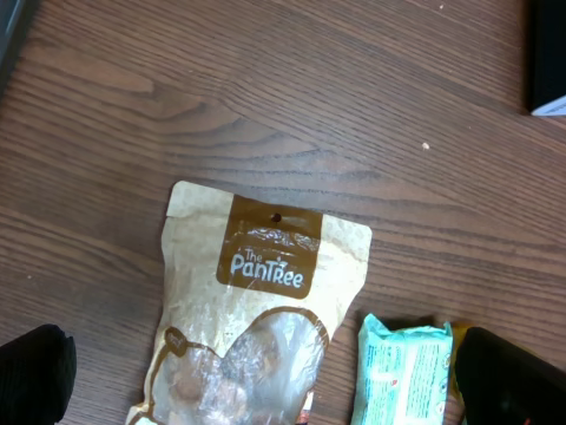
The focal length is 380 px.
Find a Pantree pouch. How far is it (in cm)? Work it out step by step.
Position in the image: (267, 261)
Edge pixels: (164, 304), (331, 336)
Span in pixels = √((331 − 164)² + (336 − 304)²) = 170 px
Real span ≈ 12.7 cm
Distance = focal length × real span ÷ span in pixels = 380 × 12.7 ÷ 170 = 28.4 cm
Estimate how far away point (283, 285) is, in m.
0.27
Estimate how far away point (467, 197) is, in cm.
31.9
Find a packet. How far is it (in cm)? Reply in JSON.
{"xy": [406, 355], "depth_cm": 28.9}
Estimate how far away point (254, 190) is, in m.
0.29
